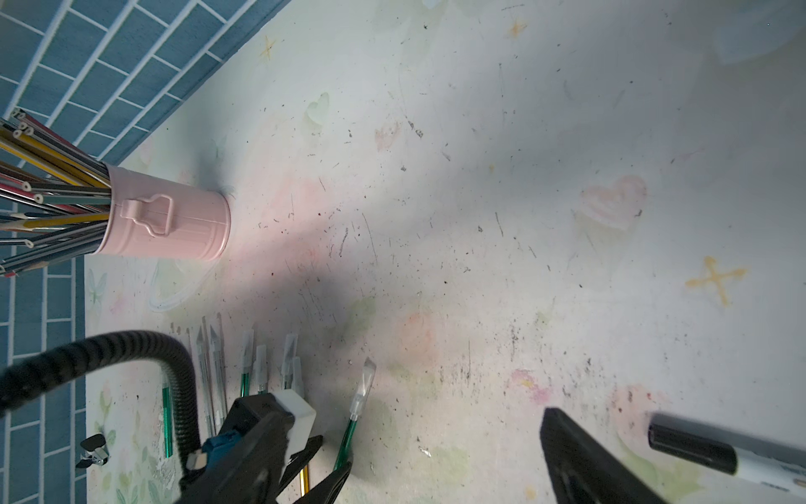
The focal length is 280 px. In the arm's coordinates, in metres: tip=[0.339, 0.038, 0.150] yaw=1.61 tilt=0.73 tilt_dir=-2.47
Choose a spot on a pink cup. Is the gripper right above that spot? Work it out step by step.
Pink cup: at (169, 219)
Spot straight below the gripper: (494, 350)
Gap right in the image ≈ -0.339 m
Gap up in the image ≈ 0.116 m
Image right, in the arm's axes = (cos(yaw), sin(yaw)) = (cos(1.61), sin(1.61)) = (-0.039, 0.999)
Image up, in the arm's axes = (-sin(yaw), cos(yaw)) = (-0.999, -0.039)
Move = gap right · image right + gap up · image up = -0.339 · (-0.039, 0.999) + 0.116 · (-0.999, -0.039) = (-0.103, -0.343) m
New position = tip + move = (0.339, 0.038) + (-0.103, -0.343) = (0.236, -0.305) m
Length of the move = √((-0.103)² + (-0.343)²) = 0.358 m
Lined up (within 0.02 m)? 0.358 ≥ 0.02, so no
